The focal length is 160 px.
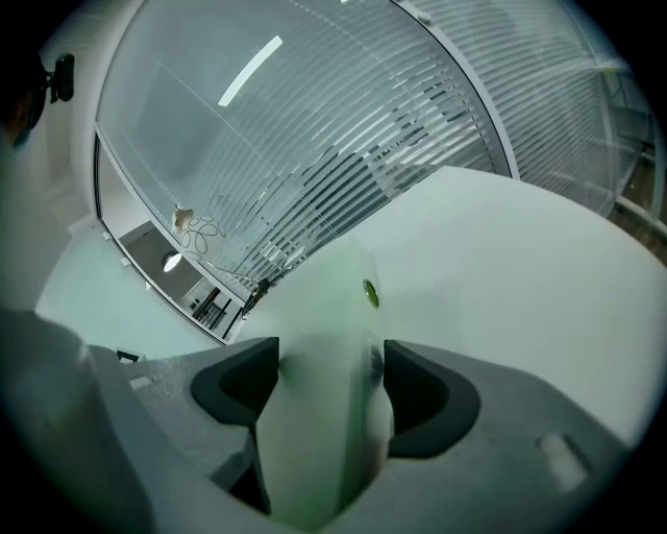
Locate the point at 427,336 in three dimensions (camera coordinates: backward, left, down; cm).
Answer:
(-9.7, -6.7, 5.1)

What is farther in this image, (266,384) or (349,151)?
(349,151)

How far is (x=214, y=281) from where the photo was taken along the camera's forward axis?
58.1 cm

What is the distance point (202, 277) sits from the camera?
4206 mm

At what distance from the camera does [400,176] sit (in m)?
0.325

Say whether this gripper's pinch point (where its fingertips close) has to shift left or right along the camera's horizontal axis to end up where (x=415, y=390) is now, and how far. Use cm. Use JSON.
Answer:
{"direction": "right", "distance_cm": 4.1}

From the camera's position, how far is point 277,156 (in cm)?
32.7

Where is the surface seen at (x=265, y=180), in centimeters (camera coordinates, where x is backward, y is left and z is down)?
(-36.4, 17.7, -21.7)

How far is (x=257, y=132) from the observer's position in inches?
11.51

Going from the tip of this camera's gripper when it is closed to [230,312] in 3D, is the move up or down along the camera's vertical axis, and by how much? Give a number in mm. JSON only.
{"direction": "down", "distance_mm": 530}

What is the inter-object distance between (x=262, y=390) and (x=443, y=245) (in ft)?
0.605

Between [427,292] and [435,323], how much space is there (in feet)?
0.098

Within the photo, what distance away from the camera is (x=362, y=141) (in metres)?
0.292

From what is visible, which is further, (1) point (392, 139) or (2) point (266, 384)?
(1) point (392, 139)

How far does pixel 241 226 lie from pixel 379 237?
0.427m

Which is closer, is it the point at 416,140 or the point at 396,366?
the point at 396,366

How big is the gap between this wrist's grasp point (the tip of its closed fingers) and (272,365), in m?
0.040

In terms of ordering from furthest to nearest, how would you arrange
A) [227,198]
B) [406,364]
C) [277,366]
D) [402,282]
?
[227,198]
[402,282]
[277,366]
[406,364]

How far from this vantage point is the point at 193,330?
99.8 centimetres

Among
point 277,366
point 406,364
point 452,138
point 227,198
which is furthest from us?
point 227,198

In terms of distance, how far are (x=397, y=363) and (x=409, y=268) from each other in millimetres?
113

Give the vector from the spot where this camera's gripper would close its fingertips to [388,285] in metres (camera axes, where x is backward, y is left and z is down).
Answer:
(-0.057, -0.066, -0.031)

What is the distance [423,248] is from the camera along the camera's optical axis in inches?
6.24

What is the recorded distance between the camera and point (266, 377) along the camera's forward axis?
70 millimetres

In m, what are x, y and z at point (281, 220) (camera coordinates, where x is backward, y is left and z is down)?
(-0.428, 0.146, -0.125)

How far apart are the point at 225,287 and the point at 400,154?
768mm

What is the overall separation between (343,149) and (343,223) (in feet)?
0.598
